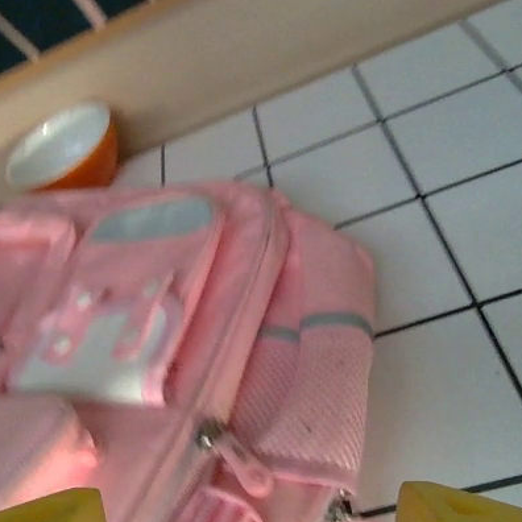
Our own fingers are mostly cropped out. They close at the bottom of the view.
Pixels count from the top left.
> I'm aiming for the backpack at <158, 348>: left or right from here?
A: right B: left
B
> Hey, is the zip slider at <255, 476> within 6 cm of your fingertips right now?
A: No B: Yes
A
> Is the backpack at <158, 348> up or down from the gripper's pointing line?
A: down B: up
A
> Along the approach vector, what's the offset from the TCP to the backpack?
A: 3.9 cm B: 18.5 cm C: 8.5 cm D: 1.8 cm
B
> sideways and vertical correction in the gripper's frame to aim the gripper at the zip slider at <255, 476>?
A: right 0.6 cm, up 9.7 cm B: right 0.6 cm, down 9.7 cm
B
